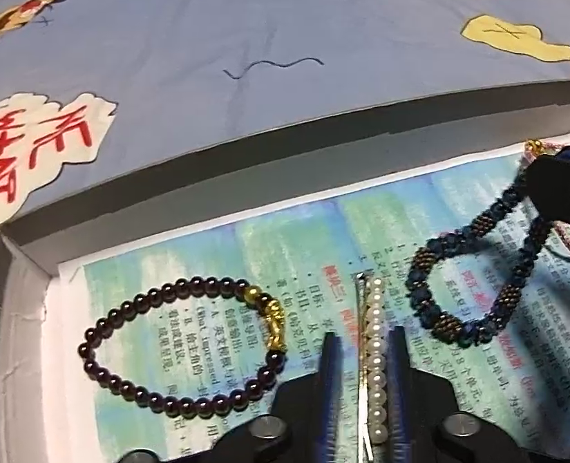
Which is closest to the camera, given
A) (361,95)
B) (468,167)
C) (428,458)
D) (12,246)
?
(428,458)

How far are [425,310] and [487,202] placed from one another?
57mm

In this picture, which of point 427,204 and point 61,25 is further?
point 61,25

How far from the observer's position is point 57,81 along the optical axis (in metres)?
0.254

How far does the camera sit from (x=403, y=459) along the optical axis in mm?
70

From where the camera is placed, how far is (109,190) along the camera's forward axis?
0.143 m

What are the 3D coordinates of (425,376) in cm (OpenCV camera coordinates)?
(3.3, 3.5, 9.3)

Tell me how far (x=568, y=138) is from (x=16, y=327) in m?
0.257

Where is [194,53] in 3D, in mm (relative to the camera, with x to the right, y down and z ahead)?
(-62, -114, 256)

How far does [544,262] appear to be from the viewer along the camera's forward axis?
0.137 m

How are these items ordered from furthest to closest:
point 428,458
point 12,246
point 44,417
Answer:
point 12,246, point 44,417, point 428,458

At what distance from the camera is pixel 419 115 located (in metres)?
0.155

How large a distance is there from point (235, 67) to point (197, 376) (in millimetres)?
180

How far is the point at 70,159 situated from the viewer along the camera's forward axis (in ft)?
0.649

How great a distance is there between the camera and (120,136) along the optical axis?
0.206 meters

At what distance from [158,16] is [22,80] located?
0.395ft

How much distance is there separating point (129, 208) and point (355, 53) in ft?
0.547

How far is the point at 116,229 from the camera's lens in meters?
0.153

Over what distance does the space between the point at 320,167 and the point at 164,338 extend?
0.084m

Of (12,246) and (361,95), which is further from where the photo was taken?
(361,95)

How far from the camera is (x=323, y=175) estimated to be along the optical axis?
16.3cm

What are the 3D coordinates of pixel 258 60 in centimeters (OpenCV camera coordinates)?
(-1.9, -10.2, 24.3)

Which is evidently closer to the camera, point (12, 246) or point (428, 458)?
point (428, 458)
